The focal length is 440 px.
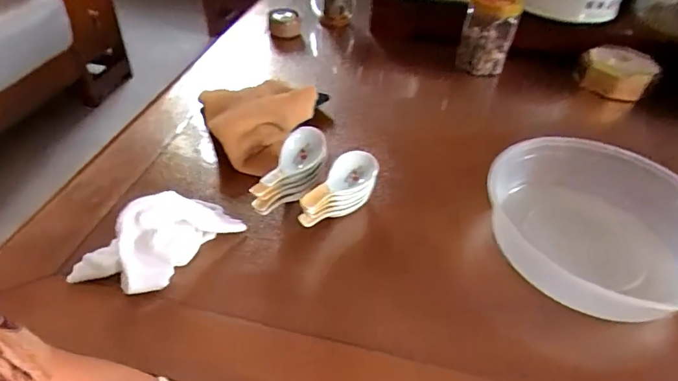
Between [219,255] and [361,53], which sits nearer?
[219,255]

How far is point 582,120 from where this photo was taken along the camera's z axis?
32.76 inches

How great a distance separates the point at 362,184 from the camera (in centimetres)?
48.4

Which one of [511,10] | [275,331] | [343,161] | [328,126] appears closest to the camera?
[275,331]

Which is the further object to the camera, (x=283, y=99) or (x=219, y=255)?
(x=283, y=99)

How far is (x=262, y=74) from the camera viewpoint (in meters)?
1.01

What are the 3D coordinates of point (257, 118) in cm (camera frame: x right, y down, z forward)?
(-10.4, -9.2, 56.1)

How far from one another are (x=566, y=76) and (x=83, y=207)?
898 mm

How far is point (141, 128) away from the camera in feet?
2.03

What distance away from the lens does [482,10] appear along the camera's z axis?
79.7 centimetres

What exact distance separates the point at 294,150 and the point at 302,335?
0.20 meters

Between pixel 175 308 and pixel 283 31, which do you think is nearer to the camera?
pixel 175 308

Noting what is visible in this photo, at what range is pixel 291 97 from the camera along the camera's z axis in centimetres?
60.0

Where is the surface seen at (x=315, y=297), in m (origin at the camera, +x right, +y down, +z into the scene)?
(-0.023, 0.104, 0.427)

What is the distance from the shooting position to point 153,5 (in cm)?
213.0

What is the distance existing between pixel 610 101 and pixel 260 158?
0.64 metres

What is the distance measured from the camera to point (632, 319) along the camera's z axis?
42.4 centimetres

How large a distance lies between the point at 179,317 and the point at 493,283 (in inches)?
12.42

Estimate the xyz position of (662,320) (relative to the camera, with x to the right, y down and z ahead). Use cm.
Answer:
(32.3, 13.0, 43.9)

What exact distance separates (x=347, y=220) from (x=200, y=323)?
20.0 centimetres

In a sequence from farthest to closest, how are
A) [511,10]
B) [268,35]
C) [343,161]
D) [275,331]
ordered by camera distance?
1. [268,35]
2. [511,10]
3. [343,161]
4. [275,331]

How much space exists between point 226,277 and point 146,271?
0.07 m

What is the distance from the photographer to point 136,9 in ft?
7.40
